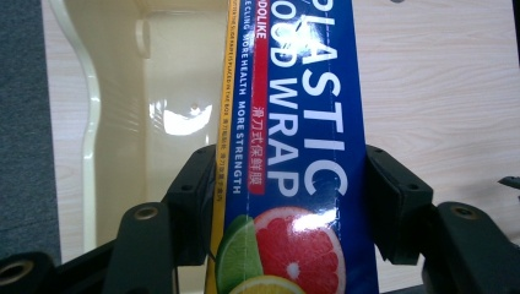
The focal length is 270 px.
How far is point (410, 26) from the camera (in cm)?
46.1
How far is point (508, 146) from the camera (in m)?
0.493
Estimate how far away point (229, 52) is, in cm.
10.4
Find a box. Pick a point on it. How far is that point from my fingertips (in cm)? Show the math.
Where the fingertips would meet: pixel (282, 164), depth ≈ 11.4 cm
Box: pixel (293, 245), depth ≈ 8.0 cm
Forward = object depth - fingertip depth = 8.0 - 11.4 = -3.4 cm
Right of the fingertips ≈ 0.0 cm
Down from the fingertips ≈ 2.2 cm
Straight-line distance = √(forward² + right² + down²) = √((-3.4)² + 0.0² + 2.2²) = 4.0 cm
